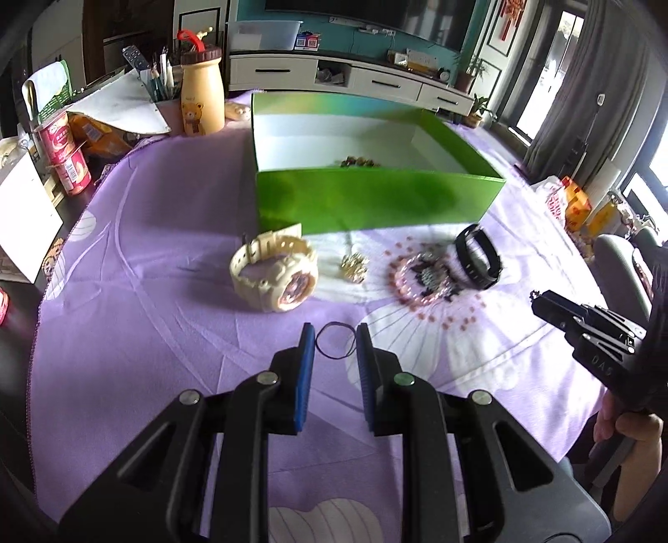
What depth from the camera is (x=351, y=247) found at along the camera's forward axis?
0.233 meters

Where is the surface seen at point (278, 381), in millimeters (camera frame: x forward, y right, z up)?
(73, -17, -36)

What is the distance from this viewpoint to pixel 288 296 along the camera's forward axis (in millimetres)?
174

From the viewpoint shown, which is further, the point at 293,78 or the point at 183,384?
the point at 293,78

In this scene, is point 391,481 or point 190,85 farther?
point 190,85

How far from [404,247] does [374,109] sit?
23.7 centimetres

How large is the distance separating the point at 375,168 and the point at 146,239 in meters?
0.216

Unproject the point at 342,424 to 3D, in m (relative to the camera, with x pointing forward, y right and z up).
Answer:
(0.143, 0.005, -0.103)

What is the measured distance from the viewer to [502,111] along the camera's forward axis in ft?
6.694

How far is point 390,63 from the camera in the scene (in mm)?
1530

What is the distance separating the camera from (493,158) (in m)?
0.484

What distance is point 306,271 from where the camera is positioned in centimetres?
16.9

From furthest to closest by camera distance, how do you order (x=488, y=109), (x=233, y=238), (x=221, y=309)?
(x=488, y=109) → (x=233, y=238) → (x=221, y=309)

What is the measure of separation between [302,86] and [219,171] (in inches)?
65.68

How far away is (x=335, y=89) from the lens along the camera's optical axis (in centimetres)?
155.0

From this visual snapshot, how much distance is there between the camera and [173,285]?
0.176m

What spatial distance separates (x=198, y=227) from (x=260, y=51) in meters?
1.727

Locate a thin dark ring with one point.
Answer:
(335, 341)
